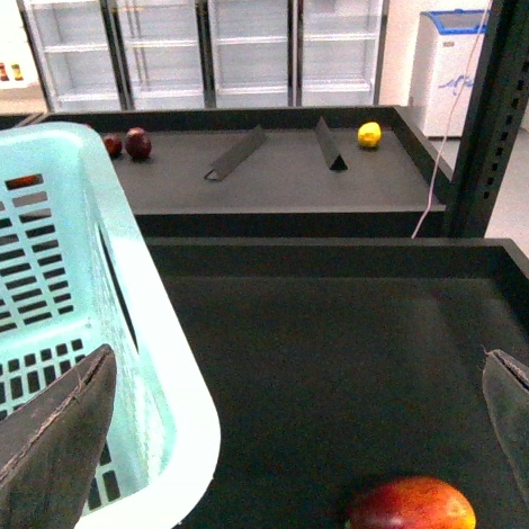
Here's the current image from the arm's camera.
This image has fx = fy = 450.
(1) Tell me the sideways distance I'd have to cover to line up with the apple at (409, 509). Report lengths in cm. Answer in a sentence.
Solution: The lateral offset of the apple at (409, 509) from the gripper fingertips is 12.7 centimetres right.
(2) Is the basket at (26, 270) beyond where the jaws end up after a 50 centimetres advance along their pointing direction? Write 1 for yes and 0 for no.
Solution: 0
(3) Is the basket at (26, 270) on the left or right of the gripper as seen in the photo? Answer in a sentence.
Solution: Relative to the gripper, the basket at (26, 270) is on the left.
